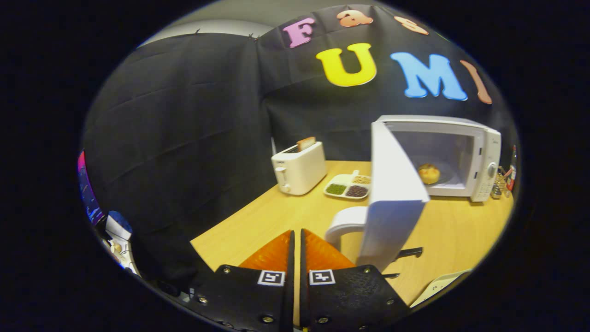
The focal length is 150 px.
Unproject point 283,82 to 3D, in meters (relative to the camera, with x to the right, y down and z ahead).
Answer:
(-0.091, -0.608, 0.748)

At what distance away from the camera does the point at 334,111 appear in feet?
2.263

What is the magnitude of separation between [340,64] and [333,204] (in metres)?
0.748

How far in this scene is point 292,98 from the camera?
76.9 centimetres

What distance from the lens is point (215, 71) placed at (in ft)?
1.812

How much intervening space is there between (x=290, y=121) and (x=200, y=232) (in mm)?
890

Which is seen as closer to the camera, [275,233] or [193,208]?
[275,233]

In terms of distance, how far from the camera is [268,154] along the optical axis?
3.054 ft

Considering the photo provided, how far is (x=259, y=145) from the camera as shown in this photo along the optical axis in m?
0.873

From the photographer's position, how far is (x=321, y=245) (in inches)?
4.29

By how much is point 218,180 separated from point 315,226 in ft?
1.943

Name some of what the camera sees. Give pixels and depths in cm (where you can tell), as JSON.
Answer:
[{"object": "wooden table", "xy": [258, 221], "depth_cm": 41.9}, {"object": "round yellowish bun", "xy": [429, 174]}, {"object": "white handle", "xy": [343, 225]}, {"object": "white microwave", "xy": [479, 157]}, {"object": "white toaster", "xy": [299, 168], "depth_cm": 46.5}]

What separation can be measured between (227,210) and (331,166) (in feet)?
2.055

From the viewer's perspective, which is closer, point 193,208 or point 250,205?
point 250,205

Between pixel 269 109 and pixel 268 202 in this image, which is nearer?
pixel 268 202

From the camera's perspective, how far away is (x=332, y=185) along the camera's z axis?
1.709 feet

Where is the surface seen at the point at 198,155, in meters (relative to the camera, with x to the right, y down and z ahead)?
(-0.486, -0.093, 0.611)

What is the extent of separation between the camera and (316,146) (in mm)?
533
